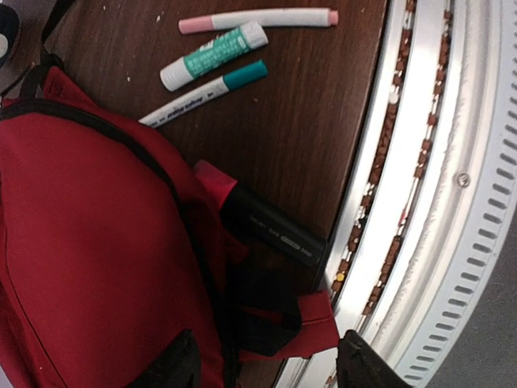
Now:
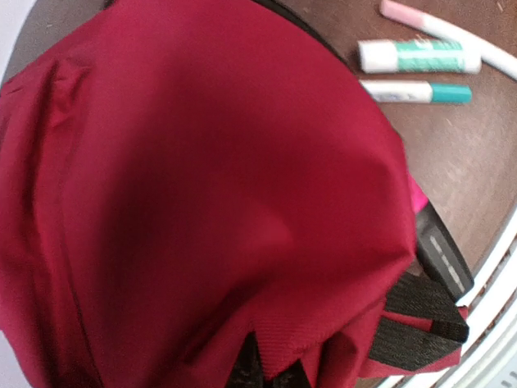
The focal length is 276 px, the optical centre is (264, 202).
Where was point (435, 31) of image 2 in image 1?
[224, 25]
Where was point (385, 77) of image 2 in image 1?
[192, 87]
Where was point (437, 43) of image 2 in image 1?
[219, 39]
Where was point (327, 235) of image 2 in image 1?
[98, 234]
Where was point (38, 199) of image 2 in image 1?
out of view
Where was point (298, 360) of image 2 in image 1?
on the gripper
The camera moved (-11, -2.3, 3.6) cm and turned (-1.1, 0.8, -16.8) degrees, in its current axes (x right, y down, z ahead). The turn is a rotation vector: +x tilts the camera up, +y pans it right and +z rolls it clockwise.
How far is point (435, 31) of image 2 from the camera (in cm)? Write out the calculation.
Same point in image 1: (224, 25)
Lens distortion: too large to triangulate
Estimated depth ≈ 14.0 cm
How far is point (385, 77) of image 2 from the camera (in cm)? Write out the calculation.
Same point in image 1: (192, 87)
Lens distortion: too large to triangulate
Estimated depth ≈ 15.9 cm
